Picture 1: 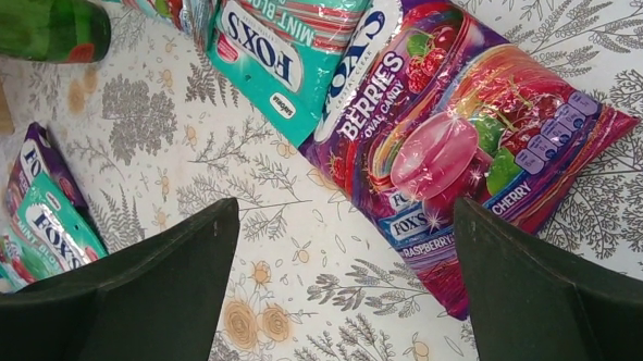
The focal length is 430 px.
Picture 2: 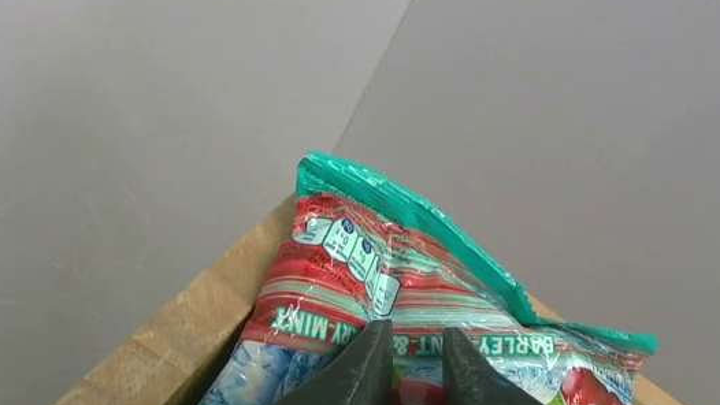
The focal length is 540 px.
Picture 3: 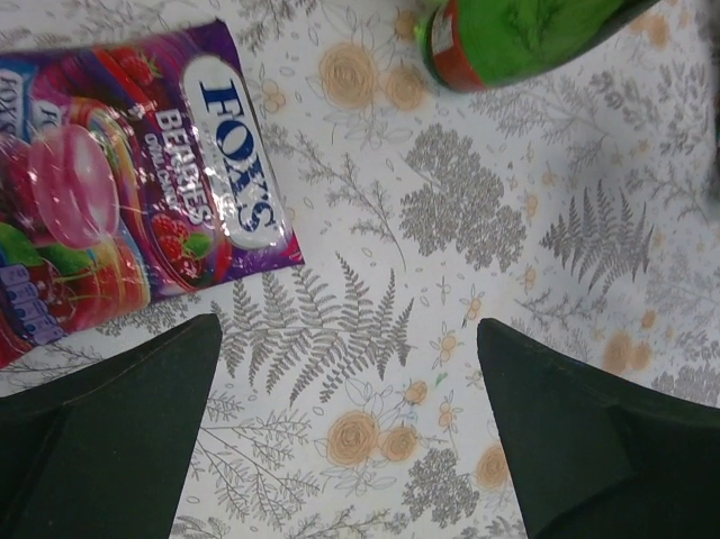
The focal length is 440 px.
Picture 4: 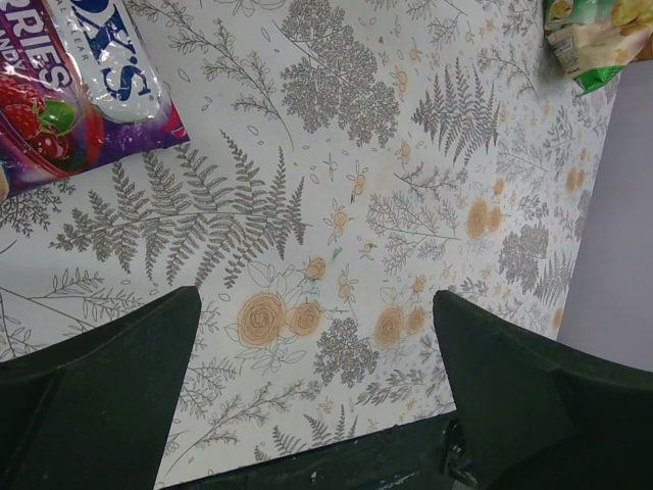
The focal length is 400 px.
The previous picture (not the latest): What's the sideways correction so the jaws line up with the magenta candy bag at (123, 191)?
Laterally, the magenta candy bag at (123, 191) lies away from the gripper tips by 4.0 in left.
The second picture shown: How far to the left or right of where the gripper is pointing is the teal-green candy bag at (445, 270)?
To be in line with the teal-green candy bag at (445, 270), the fingertips should slide 0.3 in right.
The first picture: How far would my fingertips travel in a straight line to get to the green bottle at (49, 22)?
From the end effector fingertips to the green bottle at (49, 22) it is 14.9 in.
